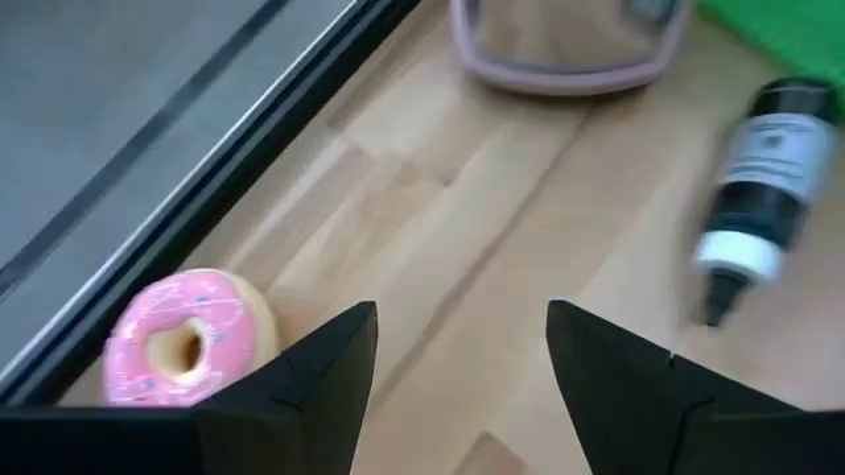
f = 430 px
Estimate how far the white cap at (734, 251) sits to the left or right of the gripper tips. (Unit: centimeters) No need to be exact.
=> Right: 12 cm
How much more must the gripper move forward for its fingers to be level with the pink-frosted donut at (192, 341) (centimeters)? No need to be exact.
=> 7 cm
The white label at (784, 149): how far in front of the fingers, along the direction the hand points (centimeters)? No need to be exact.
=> 8 cm
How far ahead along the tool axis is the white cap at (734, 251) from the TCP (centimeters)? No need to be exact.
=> 7 cm
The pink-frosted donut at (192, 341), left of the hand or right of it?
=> Left
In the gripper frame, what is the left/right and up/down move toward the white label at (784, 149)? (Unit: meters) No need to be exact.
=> Right: 0.14 m / up: 0.03 m
